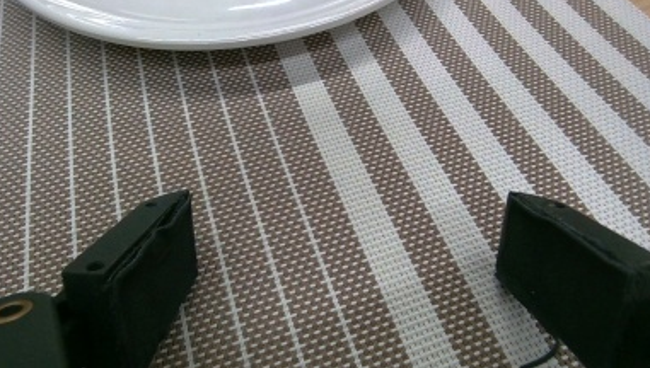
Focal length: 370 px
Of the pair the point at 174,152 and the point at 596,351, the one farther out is the point at 174,152.
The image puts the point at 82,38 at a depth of 14.3 cm.
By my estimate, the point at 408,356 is 9.0 cm from the camera.
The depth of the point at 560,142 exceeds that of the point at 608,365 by 6.3 cm.
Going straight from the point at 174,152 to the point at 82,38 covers 7.2 cm.
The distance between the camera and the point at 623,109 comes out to 13.1 cm.
